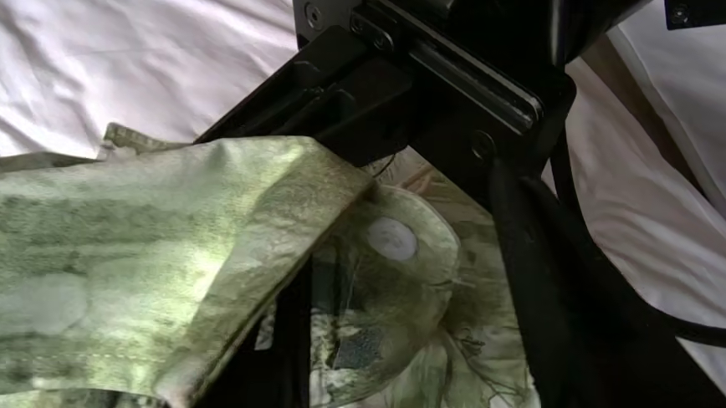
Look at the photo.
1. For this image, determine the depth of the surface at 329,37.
6.3 inches
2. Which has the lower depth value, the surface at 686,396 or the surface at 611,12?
the surface at 686,396
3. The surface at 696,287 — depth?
16.5 inches
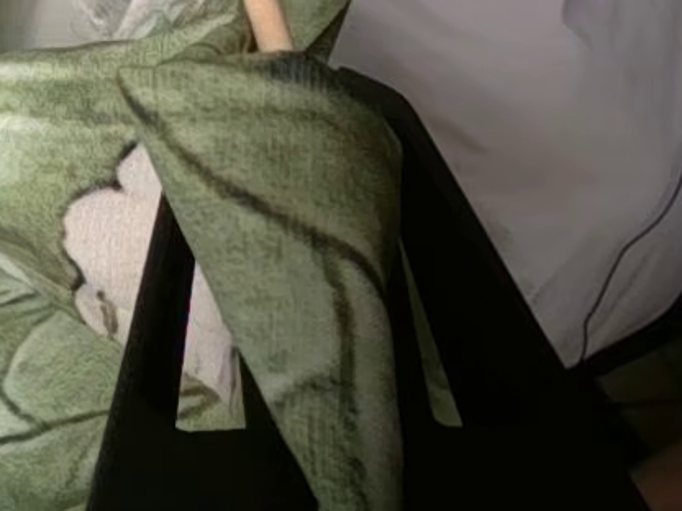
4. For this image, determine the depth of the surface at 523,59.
42.8 inches
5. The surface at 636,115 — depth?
42.5 inches
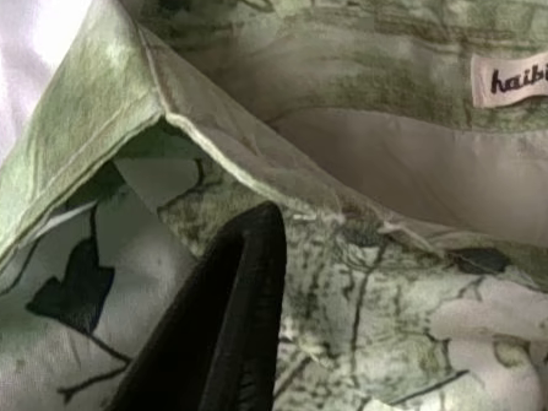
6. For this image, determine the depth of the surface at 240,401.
3.8 inches
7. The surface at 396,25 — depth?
8.4 inches
